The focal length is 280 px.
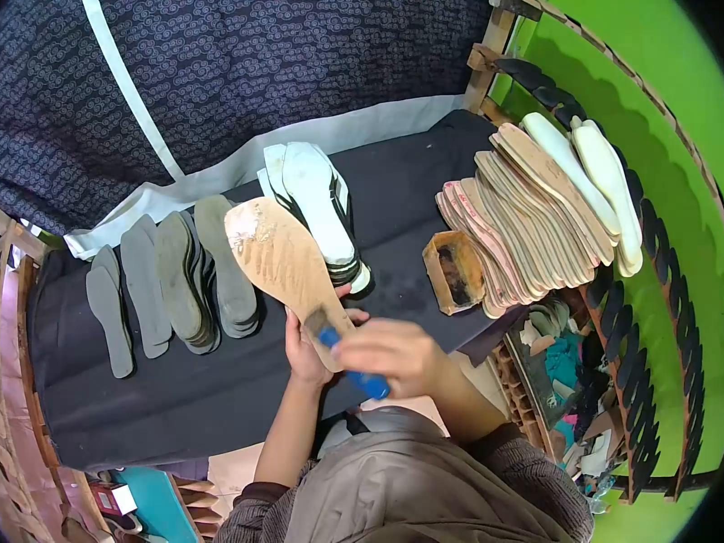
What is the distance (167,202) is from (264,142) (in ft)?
1.018

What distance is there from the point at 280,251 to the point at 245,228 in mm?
51

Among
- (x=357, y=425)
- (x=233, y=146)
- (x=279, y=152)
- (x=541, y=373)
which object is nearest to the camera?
(x=357, y=425)

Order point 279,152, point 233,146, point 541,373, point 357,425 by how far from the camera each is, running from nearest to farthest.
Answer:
point 357,425 → point 279,152 → point 233,146 → point 541,373

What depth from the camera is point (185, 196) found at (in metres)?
0.605

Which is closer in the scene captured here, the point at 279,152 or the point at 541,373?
the point at 279,152

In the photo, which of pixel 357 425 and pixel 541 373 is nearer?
pixel 357 425

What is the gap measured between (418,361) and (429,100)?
87.8 cm

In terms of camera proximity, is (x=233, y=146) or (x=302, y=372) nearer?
(x=302, y=372)

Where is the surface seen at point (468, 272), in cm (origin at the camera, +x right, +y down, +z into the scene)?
(18.4, 0.1, 45.7)

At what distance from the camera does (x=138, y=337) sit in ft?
1.265

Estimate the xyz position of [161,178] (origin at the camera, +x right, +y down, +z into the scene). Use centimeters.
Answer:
(-47.2, -22.2, 50.8)

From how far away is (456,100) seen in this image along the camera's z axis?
81.0cm

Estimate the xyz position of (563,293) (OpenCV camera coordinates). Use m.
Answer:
(0.701, 0.078, 0.780)

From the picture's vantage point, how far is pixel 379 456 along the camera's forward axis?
25.4 cm

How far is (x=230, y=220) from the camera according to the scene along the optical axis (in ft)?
0.969

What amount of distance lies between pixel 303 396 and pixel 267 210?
23.5 cm

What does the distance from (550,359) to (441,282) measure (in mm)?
596

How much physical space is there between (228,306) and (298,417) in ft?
0.618

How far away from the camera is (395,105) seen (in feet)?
2.460

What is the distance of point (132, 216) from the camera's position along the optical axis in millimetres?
554

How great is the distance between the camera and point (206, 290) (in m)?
0.418

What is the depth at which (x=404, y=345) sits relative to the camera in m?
0.214
